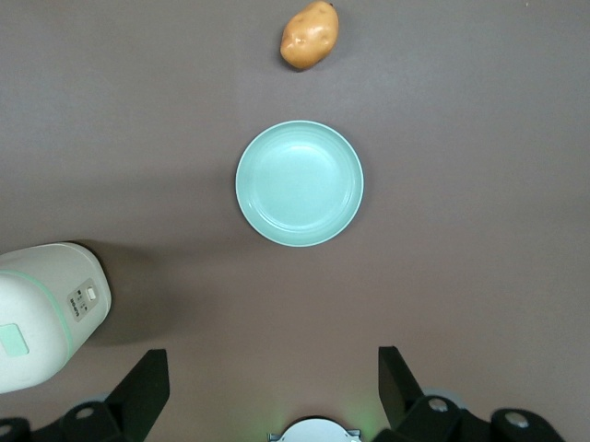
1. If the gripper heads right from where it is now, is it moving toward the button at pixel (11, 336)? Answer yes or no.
no
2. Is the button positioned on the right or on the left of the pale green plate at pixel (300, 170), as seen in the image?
left
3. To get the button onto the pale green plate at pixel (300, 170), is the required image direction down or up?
up
